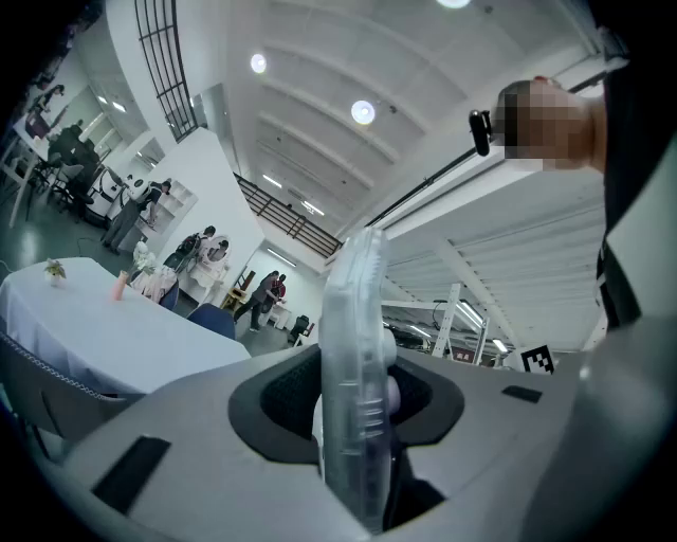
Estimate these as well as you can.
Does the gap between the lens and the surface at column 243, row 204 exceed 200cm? Yes.
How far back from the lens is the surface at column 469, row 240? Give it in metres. Approximately 1.547m.
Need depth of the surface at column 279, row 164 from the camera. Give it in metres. Approximately 6.396m.
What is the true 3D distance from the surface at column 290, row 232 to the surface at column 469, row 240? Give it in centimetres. Approximately 488.6cm.
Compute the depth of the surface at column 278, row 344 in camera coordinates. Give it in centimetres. Approximately 359.6cm.
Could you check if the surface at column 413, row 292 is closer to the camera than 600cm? Yes.
